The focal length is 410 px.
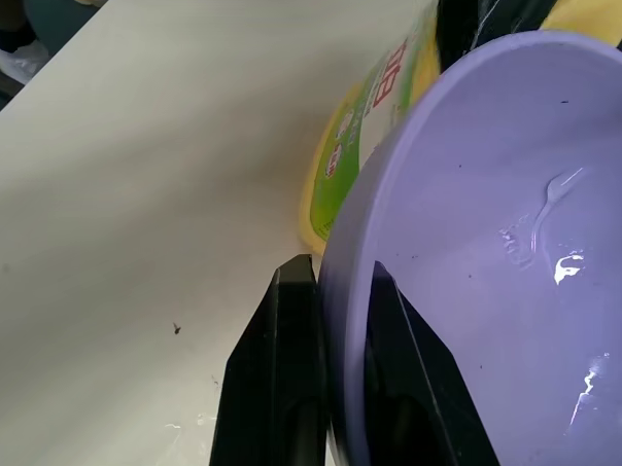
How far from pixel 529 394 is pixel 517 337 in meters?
0.020

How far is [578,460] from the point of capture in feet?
0.441

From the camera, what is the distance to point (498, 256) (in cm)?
13.6

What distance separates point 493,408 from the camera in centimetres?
13.0

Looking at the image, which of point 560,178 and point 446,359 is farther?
point 560,178

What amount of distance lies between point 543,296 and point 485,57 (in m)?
0.102

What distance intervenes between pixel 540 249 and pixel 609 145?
3.9 cm

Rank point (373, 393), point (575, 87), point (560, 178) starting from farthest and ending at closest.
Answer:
point (560, 178) → point (575, 87) → point (373, 393)

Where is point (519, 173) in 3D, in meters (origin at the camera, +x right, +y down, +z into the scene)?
(0.066, -0.019, 0.128)

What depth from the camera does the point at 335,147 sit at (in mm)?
240

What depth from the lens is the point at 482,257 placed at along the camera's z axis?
0.133m

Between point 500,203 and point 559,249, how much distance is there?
3.2 cm

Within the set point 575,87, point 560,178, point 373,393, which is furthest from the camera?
point 560,178

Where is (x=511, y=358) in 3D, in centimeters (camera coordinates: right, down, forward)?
(6.8, 4.3, 13.8)

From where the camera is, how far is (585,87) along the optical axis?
0.326ft

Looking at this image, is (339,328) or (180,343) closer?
(339,328)

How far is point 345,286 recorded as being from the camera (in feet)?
0.220

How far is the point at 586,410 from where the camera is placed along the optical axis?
14.1 centimetres

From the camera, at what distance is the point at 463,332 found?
13.2 cm

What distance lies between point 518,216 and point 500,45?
0.077 metres

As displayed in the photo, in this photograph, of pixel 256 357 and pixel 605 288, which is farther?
pixel 605 288

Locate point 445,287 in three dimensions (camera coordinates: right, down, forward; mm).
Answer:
(43, 17, 129)

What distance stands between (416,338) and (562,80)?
0.074 meters
